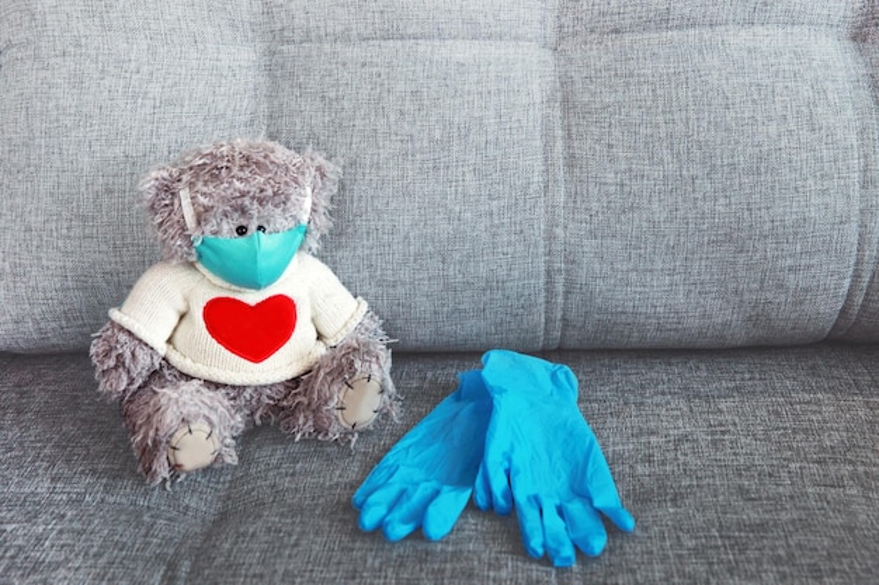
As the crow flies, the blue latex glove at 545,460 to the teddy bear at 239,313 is 0.31 m.
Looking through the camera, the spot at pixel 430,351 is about 1.30 m away.
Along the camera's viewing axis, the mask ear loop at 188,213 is 1.14 m out.
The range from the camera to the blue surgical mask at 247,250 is 1.13 m.
